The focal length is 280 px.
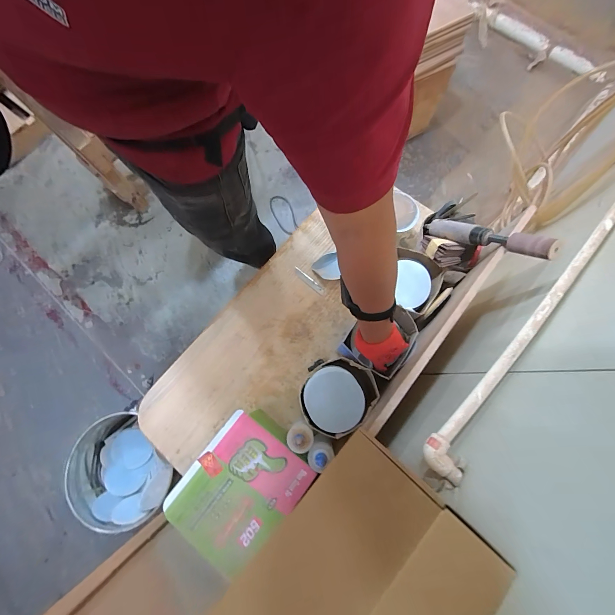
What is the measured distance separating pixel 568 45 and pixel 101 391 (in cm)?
280.0

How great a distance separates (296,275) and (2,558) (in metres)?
1.53

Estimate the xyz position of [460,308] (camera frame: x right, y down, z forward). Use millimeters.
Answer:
(297, 2, 552)

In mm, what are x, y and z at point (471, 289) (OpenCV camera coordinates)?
(325, -35, 564)

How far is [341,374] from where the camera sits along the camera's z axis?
1.978 ft

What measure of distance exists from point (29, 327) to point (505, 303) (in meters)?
1.80

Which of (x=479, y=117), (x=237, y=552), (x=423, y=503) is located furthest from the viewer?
(x=479, y=117)

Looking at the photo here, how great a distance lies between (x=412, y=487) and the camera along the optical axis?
0.960 ft

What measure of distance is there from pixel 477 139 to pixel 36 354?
2319 millimetres

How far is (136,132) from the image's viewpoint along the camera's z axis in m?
0.34

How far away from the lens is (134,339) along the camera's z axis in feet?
4.04

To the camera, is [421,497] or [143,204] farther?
[143,204]

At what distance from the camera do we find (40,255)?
4.371 ft

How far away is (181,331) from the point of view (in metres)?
1.24

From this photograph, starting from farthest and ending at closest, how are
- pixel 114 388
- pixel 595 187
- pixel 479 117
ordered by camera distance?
pixel 479 117
pixel 114 388
pixel 595 187

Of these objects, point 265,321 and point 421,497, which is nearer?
point 421,497

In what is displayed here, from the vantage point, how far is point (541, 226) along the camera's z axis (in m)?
0.94

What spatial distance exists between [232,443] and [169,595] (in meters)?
0.26

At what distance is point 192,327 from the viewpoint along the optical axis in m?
1.24

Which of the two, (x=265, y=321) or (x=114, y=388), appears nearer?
(x=265, y=321)

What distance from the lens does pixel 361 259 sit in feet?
1.22

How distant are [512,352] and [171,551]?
0.74 meters

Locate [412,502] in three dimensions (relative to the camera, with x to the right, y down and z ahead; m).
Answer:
(0.103, 0.190, 0.277)
